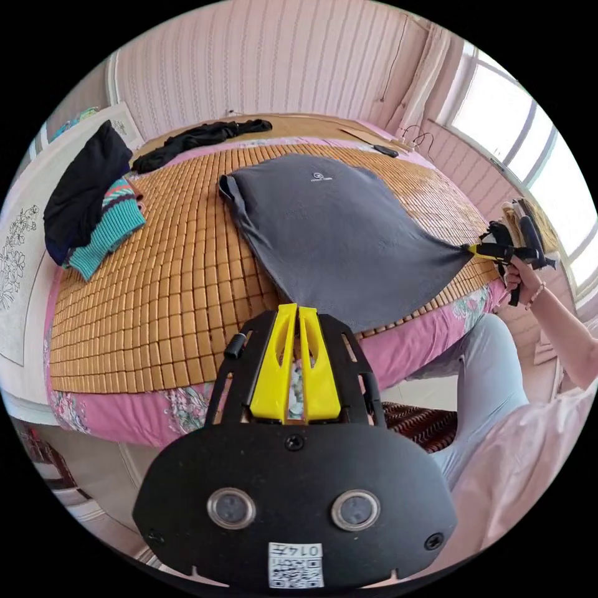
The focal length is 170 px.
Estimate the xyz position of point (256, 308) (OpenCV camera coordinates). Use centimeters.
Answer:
(-8.0, 0.5, 30.2)

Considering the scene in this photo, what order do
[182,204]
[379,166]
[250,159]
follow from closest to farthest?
[182,204] < [250,159] < [379,166]

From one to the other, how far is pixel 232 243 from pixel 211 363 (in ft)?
0.81

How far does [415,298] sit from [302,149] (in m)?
0.78

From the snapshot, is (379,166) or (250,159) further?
(379,166)

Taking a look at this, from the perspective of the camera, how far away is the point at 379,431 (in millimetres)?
47

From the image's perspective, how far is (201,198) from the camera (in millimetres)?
404

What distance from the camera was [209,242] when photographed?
346 millimetres

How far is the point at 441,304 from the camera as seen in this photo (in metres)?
0.36

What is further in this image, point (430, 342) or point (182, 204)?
point (182, 204)

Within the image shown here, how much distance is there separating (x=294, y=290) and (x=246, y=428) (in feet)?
0.88

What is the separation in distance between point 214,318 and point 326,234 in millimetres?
267

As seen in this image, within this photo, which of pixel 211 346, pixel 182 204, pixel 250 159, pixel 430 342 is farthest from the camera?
pixel 250 159

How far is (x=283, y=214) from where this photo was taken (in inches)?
13.48

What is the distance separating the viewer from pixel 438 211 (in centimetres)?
55.8

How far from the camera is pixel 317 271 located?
12.91 inches

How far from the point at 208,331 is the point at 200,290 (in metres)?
0.08

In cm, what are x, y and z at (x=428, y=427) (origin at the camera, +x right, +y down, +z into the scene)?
(36.8, 35.2, 35.3)

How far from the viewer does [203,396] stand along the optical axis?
24.0cm

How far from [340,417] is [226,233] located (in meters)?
0.41

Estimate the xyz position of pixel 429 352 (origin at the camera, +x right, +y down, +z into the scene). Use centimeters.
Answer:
(28.9, 10.7, 32.8)

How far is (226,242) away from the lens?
13.83 inches
